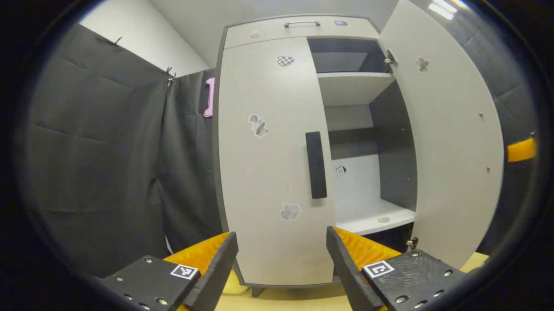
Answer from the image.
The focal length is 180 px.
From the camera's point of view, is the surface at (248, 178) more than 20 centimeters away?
yes
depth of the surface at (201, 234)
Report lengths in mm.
Maybe 1094 millimeters.
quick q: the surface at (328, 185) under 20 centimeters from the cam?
no
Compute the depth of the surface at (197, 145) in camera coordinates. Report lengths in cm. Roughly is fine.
I'd say 114 centimeters.
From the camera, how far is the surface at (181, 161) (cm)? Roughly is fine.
It's 112 centimeters away.
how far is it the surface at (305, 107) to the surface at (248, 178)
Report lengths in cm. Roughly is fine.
About 27 centimeters, straight-line.
